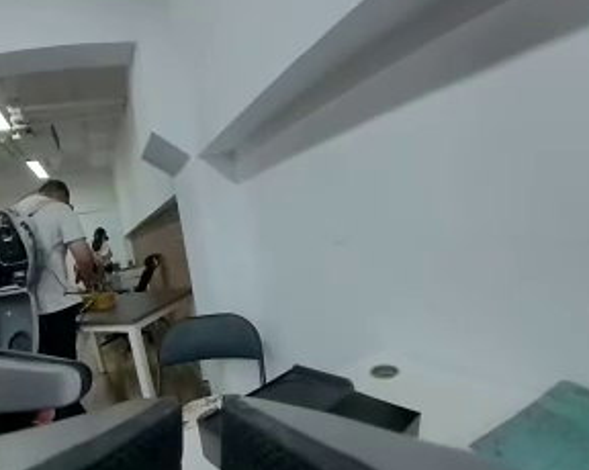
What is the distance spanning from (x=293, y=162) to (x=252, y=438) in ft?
3.144

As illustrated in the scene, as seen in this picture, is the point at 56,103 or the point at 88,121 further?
the point at 88,121

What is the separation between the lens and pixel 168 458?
0.087m

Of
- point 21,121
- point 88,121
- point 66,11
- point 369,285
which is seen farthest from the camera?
point 88,121

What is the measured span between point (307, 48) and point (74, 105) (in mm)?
3212

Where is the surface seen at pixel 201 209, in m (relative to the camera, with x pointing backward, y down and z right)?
(-1.280, -0.112, -0.391)

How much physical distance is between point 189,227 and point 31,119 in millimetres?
2814

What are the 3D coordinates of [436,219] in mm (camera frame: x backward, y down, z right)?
(-651, -32, 293)

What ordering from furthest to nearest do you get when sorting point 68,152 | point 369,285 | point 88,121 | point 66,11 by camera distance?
1. point 68,152
2. point 88,121
3. point 66,11
4. point 369,285

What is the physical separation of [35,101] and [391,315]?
149.46 inches

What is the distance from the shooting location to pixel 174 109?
1.248 meters

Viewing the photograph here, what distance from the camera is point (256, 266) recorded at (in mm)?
1328

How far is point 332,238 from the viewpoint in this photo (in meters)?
0.918

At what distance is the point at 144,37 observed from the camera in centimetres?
121.3

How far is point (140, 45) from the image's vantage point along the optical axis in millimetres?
1202

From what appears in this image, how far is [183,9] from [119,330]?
1579 mm

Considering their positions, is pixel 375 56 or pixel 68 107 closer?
pixel 375 56

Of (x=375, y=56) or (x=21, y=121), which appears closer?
(x=375, y=56)

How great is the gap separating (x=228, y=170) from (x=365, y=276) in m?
0.787

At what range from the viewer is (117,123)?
348.4cm

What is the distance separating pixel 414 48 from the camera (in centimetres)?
59.4

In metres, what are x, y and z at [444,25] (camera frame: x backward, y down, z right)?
(-0.531, -0.384, 0.302)

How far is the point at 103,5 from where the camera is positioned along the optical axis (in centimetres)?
112.6
